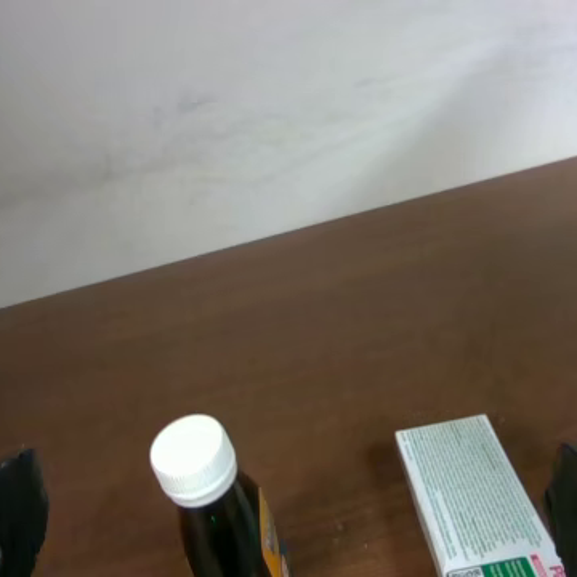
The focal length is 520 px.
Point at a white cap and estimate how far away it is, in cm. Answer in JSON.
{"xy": [191, 449], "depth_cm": 17.3}
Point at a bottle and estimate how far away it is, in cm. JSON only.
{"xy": [226, 526], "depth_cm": 18.4}
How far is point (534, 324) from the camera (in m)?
0.387
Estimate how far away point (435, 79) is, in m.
0.579
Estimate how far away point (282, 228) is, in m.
0.647
